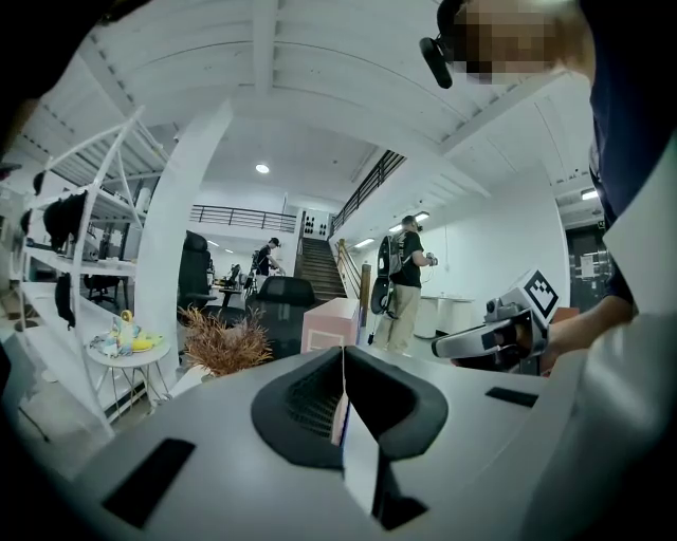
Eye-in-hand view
### Is the gap between the camera and the point at (x=256, y=180) smaller than 9m?
yep

### Could you check which is nearer to the camera, the point at (x=277, y=294) or the point at (x=397, y=197)? Reply in plain English.
When the point at (x=277, y=294) and the point at (x=397, y=197) are compared by distance to the camera, the closer is the point at (x=277, y=294).

### Length of the straight line joining the point at (x=397, y=197) and the point at (x=376, y=190)? Reply in plain English.
The point at (x=397, y=197) and the point at (x=376, y=190) are 0.4m apart.

### If I drew a straight line from the point at (x=229, y=220) to the point at (x=430, y=203), how long would it be? Reply in plain English.
The vector from the point at (x=229, y=220) to the point at (x=430, y=203) has a length of 6.7m.

### For this image, determine the depth of the point at (x=229, y=220). Reply in plain English.
Relative to the camera, the point at (x=229, y=220) sits at a depth of 5.3m.

### How far is the point at (x=202, y=201) from where the picture was taken? Reply in plain English.
From the viewpoint of this photo, the point at (x=202, y=201) is 4.9m away.

### So how far away from us is the point at (x=376, y=190) in this picture? Reply in plain English.
The point at (x=376, y=190) is at a depth of 3.0m.

